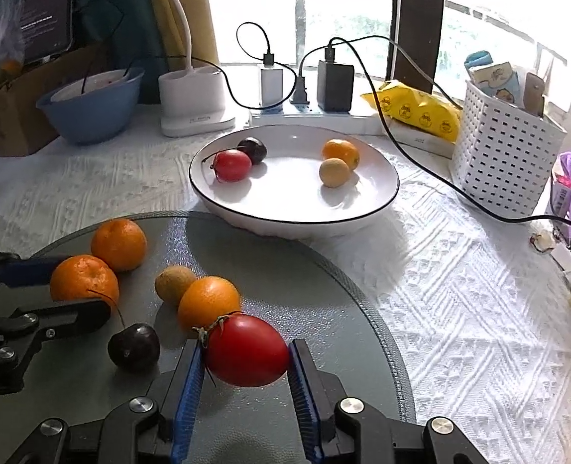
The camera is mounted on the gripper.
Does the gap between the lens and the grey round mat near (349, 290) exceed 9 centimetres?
yes
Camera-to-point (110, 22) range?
approximately 38.9 centimetres
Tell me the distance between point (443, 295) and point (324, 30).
approximately 193.7 centimetres
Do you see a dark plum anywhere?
yes
